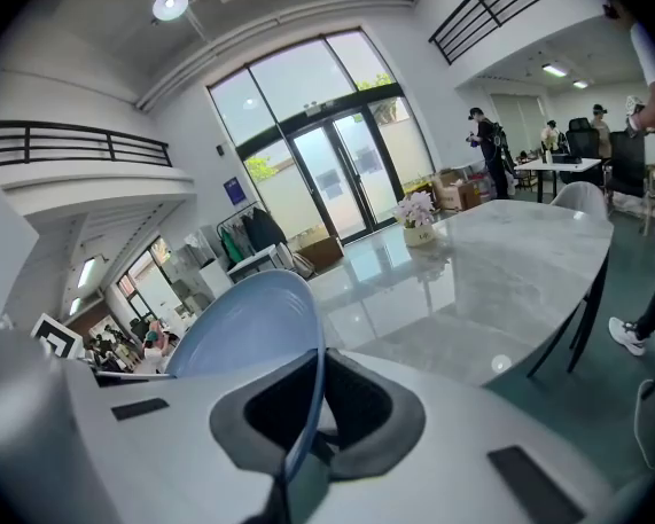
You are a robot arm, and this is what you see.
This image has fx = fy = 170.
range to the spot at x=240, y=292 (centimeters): 19.3
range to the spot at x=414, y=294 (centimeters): 42.1
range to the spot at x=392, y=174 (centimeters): 307.3
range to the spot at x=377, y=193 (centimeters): 319.3
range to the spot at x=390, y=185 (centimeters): 315.9
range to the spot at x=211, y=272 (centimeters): 272.5
